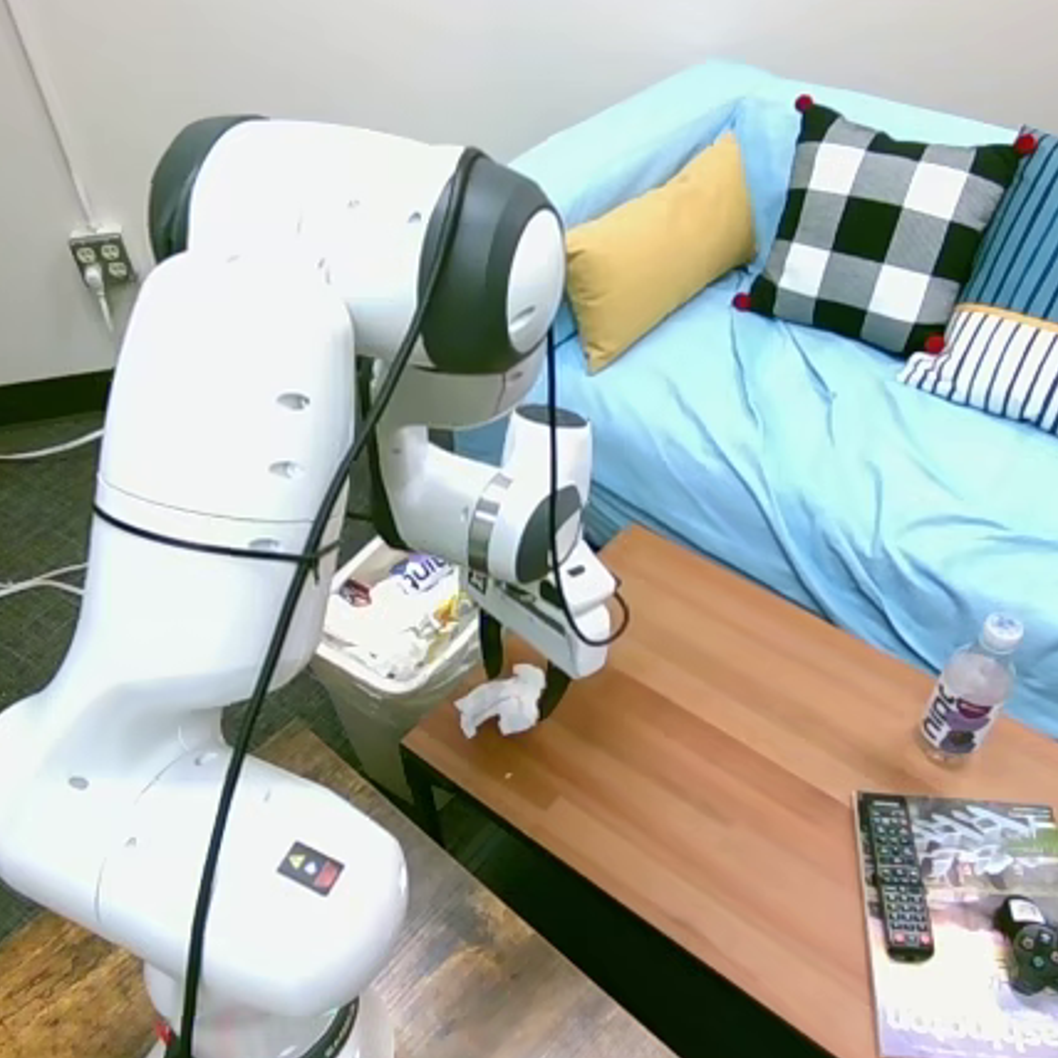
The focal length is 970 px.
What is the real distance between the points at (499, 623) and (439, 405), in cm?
43.7
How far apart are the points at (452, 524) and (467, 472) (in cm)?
5.0
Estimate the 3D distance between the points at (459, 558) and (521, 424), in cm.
13.6
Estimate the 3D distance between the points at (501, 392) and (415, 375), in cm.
6.3
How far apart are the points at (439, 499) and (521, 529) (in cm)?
7.8
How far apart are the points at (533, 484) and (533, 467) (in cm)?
2.0
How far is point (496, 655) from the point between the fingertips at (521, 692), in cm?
5.0
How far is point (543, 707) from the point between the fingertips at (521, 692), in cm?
5.4
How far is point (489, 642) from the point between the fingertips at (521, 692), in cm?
6.7
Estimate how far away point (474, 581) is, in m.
1.056
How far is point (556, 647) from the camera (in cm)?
98.1
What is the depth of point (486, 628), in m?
1.080
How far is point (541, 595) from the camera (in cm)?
94.5
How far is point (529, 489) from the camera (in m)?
0.834
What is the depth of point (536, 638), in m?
1.001
